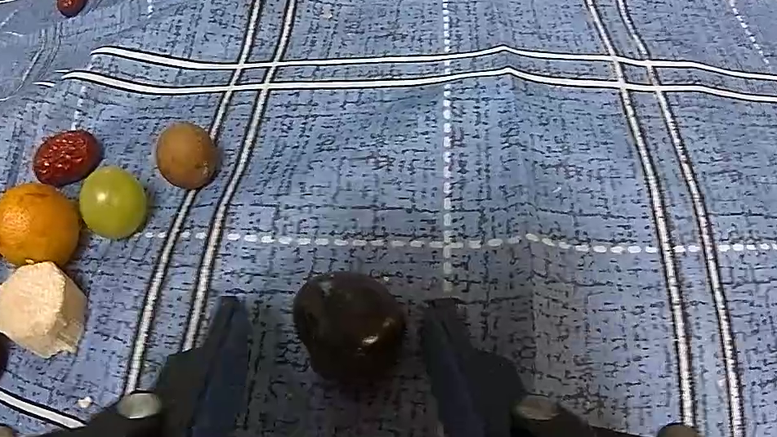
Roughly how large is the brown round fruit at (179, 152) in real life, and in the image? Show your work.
True size ≈ 2.2 cm
Opposite edges: (156, 145), (218, 166)
Size in the image = √((218 − 156)² + (166 − 145)²) = 65 px
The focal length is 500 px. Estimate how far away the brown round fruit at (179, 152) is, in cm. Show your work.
Depth = focal length × true size / size in the image = 500 × 2.2 / 65 = 16.9 cm
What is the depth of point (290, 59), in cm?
20.7
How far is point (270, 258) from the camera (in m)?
0.15
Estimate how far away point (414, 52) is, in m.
0.20
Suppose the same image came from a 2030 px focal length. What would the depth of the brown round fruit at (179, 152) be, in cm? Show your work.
Depth = focal length × true size / size in the image = 2030 × 2.2 / 65 = 68.7 cm
